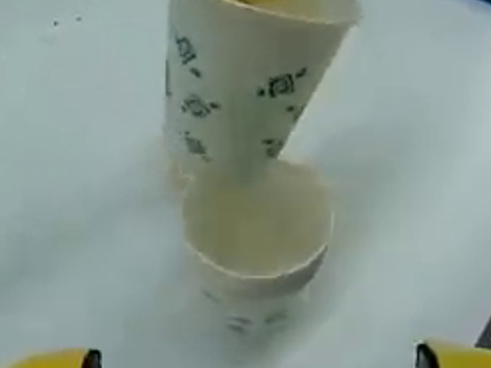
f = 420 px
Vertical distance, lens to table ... 260 mm
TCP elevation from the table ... 137 mm
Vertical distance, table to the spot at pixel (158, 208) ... 0 mm
